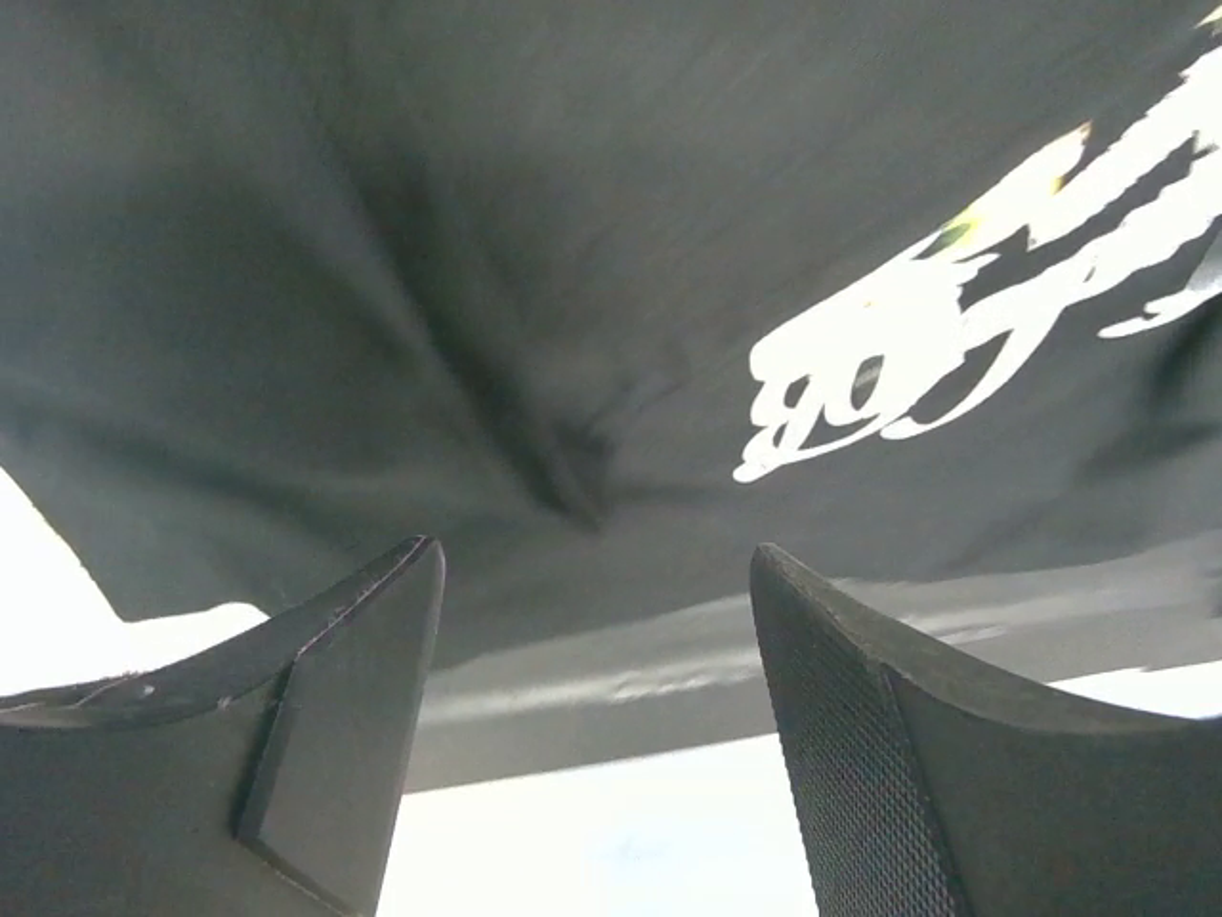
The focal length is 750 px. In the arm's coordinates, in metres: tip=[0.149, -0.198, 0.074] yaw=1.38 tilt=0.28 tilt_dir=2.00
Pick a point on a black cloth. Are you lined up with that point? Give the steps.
Black cloth: at (363, 272)
Spot straight below the gripper: (543, 402)
Error right in the picture ≈ -0.036 m
Error up in the picture ≈ 0.039 m
Picture right, in the arm's axes = (cos(yaw), sin(yaw)) = (cos(1.38), sin(1.38)) = (0.190, 0.982)
Picture up, in the arm's axes = (-sin(yaw), cos(yaw)) = (-0.982, 0.190)
Move = error right × picture right + error up × picture up = -0.036 × (0.190, 0.982) + 0.039 × (-0.982, 0.190) = (-0.045, -0.028) m
Goal = tip + move = (0.149, -0.198) + (-0.045, -0.028) = (0.104, -0.226) m
Distance to move = √((-0.045)² + (-0.028)²) = 0.053 m
Lined up (within 0.02 m)? 0.053 ≥ 0.02, so no
